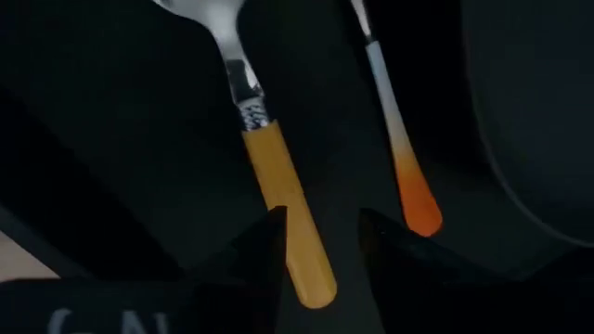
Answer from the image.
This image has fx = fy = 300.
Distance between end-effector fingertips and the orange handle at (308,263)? ~2.2 cm
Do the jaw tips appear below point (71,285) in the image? No
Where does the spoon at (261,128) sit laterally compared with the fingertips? Left 2.4 cm
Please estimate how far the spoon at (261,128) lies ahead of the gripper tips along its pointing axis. ~1.4 cm
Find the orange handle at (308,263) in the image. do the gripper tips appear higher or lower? Higher
